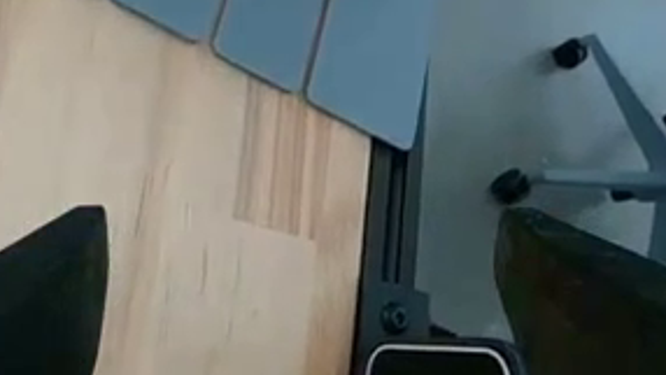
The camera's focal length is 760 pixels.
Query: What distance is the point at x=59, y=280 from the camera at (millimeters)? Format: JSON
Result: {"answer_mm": 83}
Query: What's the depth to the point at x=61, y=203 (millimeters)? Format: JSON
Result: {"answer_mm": 170}
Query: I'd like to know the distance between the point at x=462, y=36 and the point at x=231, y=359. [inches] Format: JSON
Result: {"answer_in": 54.5}
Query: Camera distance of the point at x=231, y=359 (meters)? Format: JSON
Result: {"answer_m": 0.192}
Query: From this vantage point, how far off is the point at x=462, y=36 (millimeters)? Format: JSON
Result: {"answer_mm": 1505}
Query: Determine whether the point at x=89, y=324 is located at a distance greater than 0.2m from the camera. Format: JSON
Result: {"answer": false}
